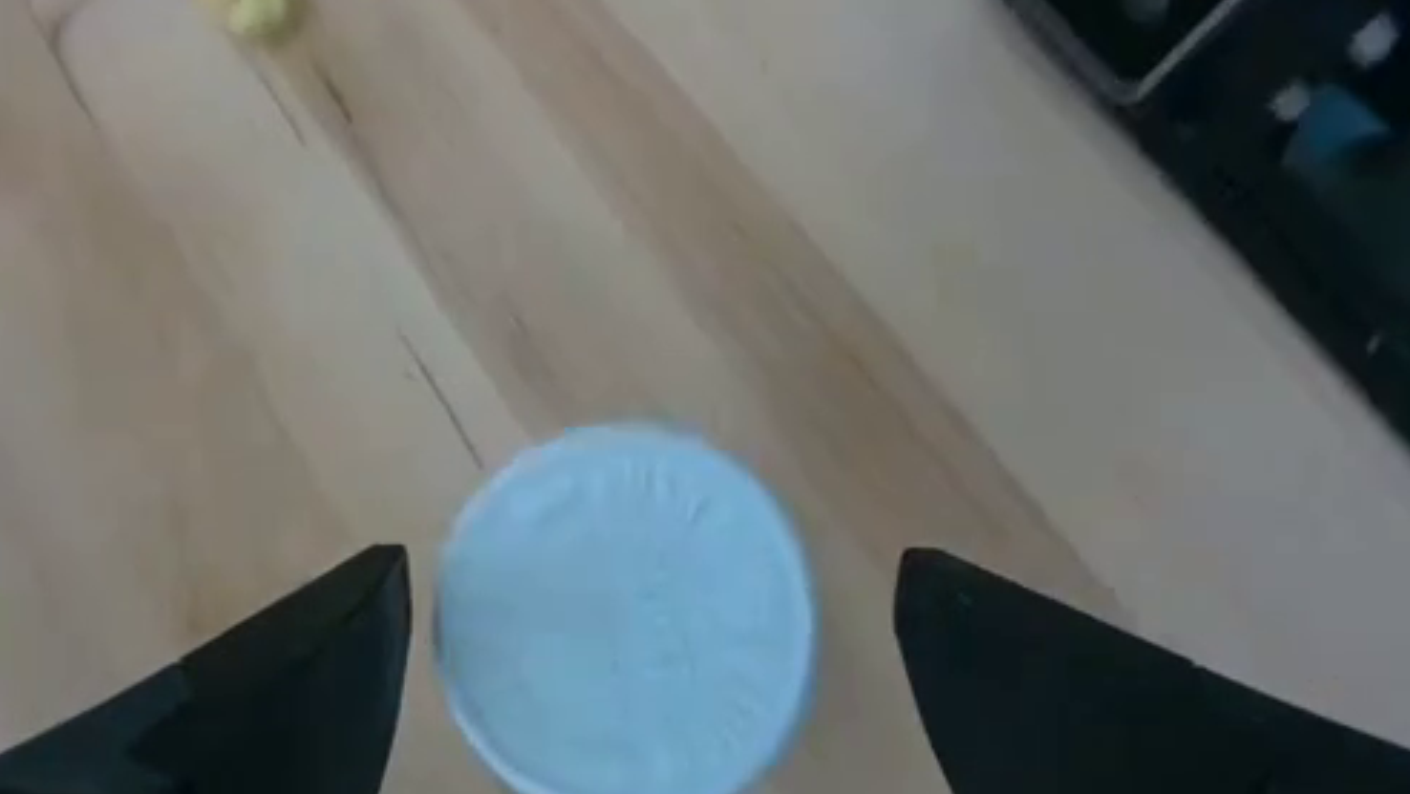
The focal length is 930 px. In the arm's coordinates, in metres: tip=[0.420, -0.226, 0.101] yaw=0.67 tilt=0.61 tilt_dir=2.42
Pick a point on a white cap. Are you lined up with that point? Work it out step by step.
White cap: pixel (623, 660)
Where the gripper would land, going straight down: (658, 586)
Gap right in the picture ≈ -0.004 m
Gap up in the picture ≈ -0.008 m
Picture right, in the arm's axes = (cos(yaw), sin(yaw)) = (cos(0.67), sin(0.67)) = (0.784, 0.621)
Picture up, in the arm's axes = (-sin(yaw), cos(yaw)) = (-0.621, 0.784)
Move = gap right × picture right + gap up × picture up = -0.004 × (0.784, 0.621) + (-0.008) × (-0.621, 0.784) = (0.002, -0.009) m
Target = tip + move = (0.420, -0.226) + (0.002, -0.009) = (0.422, -0.235) m
Length of the move = √(0.002² + (-0.009)²) = 0.009 m
Lined up (within 0.02 m)? 0.009 < 0.02, so yes
